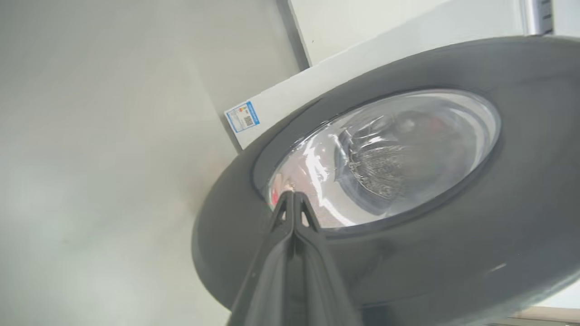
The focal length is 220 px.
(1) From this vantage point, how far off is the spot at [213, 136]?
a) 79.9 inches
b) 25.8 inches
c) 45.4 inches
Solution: b
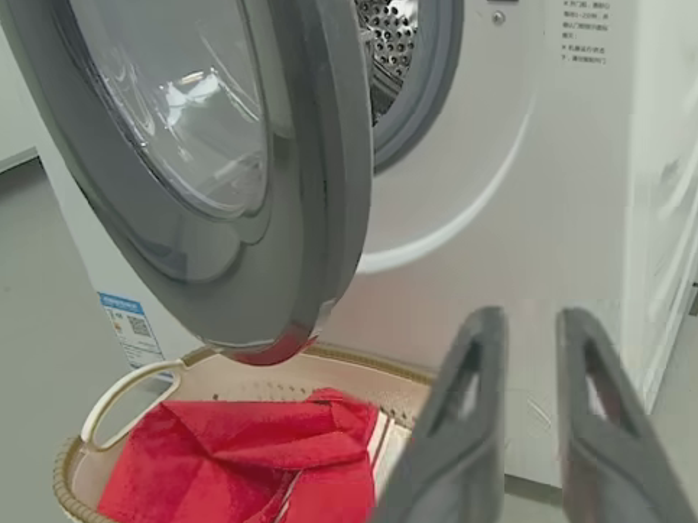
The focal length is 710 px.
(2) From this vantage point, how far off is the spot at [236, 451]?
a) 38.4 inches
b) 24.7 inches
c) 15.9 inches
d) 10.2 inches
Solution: b
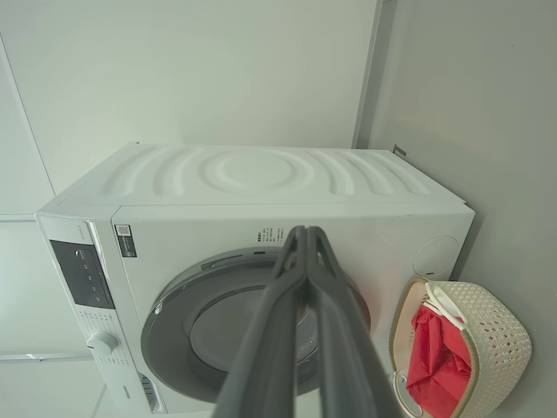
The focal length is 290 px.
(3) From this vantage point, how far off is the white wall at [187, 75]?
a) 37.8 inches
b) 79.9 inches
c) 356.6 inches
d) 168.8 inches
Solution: a
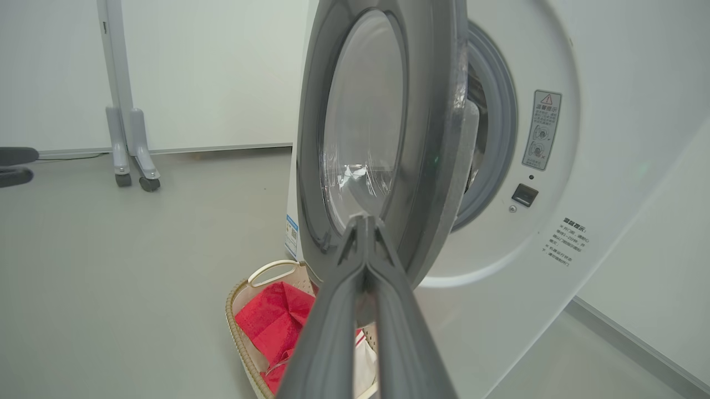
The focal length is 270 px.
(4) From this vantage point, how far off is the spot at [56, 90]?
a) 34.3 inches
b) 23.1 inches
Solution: a
